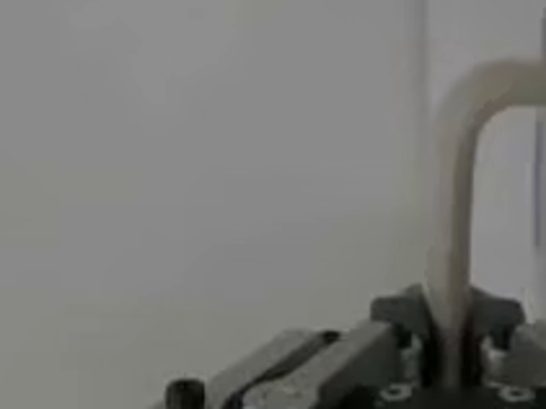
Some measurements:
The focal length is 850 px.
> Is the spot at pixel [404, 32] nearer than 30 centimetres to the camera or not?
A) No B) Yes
A)
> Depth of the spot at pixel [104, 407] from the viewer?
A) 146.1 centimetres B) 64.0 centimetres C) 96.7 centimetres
B)
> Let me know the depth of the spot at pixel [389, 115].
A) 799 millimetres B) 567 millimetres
B)
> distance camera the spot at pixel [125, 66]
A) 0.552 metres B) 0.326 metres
A)
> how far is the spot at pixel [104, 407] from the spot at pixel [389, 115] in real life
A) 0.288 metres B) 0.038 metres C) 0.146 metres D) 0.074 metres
A)
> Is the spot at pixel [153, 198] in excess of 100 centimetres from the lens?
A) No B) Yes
A)
